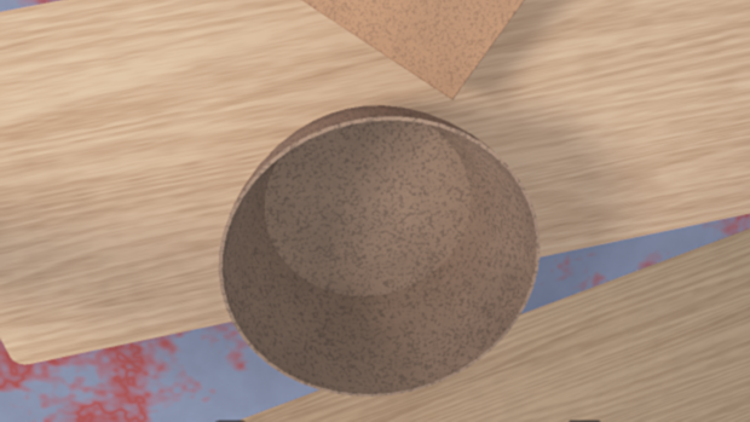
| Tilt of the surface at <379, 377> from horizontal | 82 deg |
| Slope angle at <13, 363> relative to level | 1 deg |
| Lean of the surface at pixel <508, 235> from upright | 13 deg |
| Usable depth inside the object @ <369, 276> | 7.9 cm |
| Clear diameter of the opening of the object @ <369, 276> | 17.4 cm |
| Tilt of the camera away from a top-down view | 27 deg |
